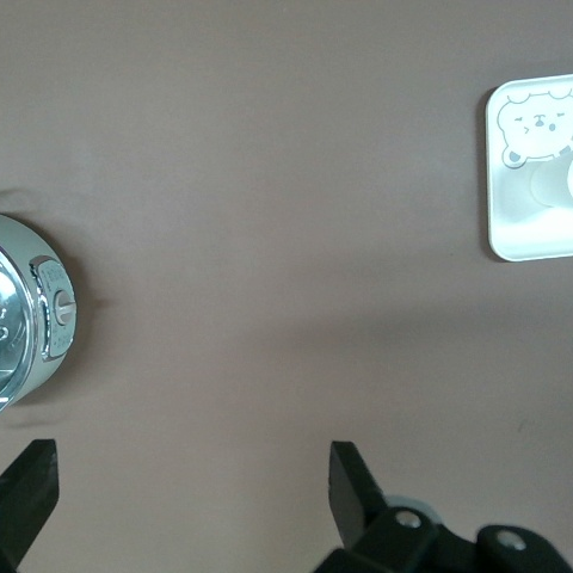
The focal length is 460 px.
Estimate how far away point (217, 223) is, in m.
0.603
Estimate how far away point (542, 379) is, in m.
0.617
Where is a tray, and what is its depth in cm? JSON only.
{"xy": [540, 239], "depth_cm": 59.0}
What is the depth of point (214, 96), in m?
0.583
